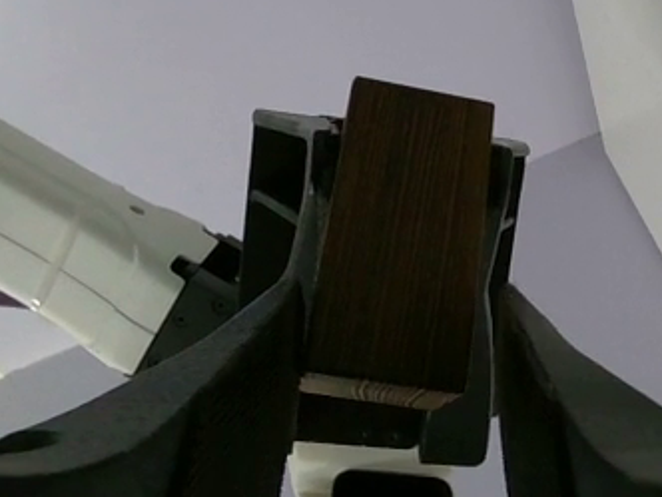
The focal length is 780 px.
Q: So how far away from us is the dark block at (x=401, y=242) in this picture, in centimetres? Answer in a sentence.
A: The distance between the lens and the dark block at (x=401, y=242) is 14.7 cm.
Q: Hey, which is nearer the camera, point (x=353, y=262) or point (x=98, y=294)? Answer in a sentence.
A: Between point (x=353, y=262) and point (x=98, y=294), the one more in the foreground is point (x=353, y=262).
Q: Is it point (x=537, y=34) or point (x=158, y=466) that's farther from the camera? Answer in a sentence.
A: Between point (x=537, y=34) and point (x=158, y=466), the greater distance from the camera belongs to point (x=537, y=34).
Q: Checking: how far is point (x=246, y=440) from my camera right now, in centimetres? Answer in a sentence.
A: The distance between the lens and point (x=246, y=440) is 10.5 cm.
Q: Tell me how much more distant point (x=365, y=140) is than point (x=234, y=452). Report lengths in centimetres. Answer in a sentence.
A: The camera's distance to point (x=365, y=140) is greater than its distance to point (x=234, y=452) by 5.4 cm.
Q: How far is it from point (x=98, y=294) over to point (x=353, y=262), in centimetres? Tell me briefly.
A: Straight-line distance, point (x=98, y=294) to point (x=353, y=262): 21.2 cm.
